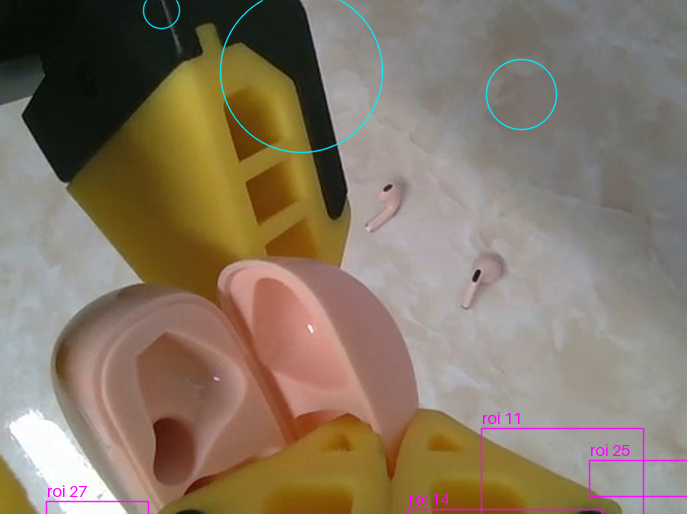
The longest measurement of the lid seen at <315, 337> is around 0.031 m.
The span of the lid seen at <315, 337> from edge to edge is 0.020 m.
